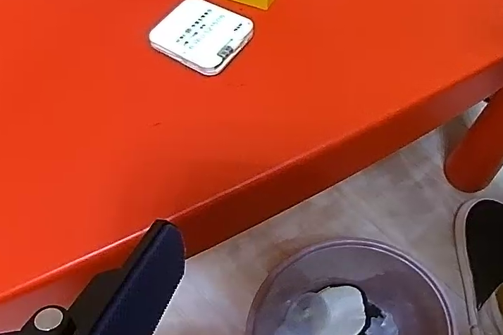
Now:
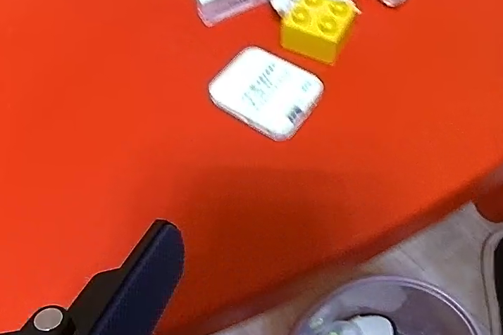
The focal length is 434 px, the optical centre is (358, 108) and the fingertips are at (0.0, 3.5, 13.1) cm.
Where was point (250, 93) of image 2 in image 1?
[185, 35]
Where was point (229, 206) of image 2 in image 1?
[167, 150]
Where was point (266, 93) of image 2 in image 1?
[200, 34]
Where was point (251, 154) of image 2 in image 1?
[187, 93]
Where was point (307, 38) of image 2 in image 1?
out of view
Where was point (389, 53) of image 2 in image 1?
[326, 0]
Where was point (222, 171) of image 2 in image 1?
[162, 116]
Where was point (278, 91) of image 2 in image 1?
[211, 32]
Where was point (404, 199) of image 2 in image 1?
[329, 128]
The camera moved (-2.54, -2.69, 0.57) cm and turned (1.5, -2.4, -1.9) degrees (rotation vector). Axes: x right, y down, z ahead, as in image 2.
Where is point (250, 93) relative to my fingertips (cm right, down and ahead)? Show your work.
Same point in image 1: (185, 35)
Lens distortion: too large to triangulate
Estimated depth: about 20.7 cm
Right of the camera = (x - centre x) * depth / focal length = (250 - 358) * 20.7 / 434 = -5.2 cm
Down from the camera = (y - centre y) * depth / focal length = (93 - 108) * 20.7 / 434 = -0.7 cm
From the fingertips = (right, down, depth) - fingertips = (-5.2, -0.7, 20.7) - (0.0, 3.5, 13.1) = (-5.2, -4.2, 7.6) cm
Between the fingers? no
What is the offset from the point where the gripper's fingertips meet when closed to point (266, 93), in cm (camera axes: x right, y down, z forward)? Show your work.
Same point in image 1: (200, 34)
Lens distortion: too large to triangulate
Estimated depth: about 20.8 cm
Right of the camera = (x - centre x) * depth / focal length = (266 - 358) * 20.8 / 434 = -4.4 cm
Down from the camera = (y - centre y) * depth / focal length = (93 - 108) * 20.8 / 434 = -0.7 cm
From the fingertips = (right, down, depth) - fingertips = (-4.4, -0.7, 20.8) - (0.0, 3.5, 13.1) = (-4.4, -4.2, 7.7) cm
Between the fingers? no
